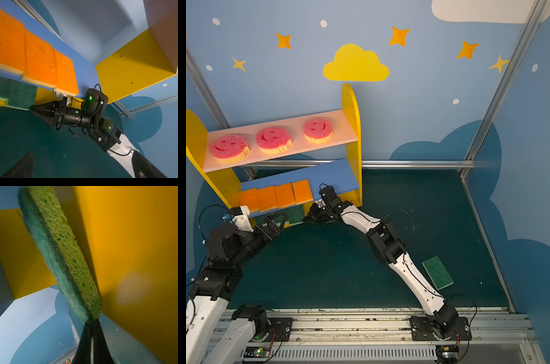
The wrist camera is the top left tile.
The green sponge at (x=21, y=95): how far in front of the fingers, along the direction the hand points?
Roughly 20.2 centimetres.

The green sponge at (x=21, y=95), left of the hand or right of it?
left

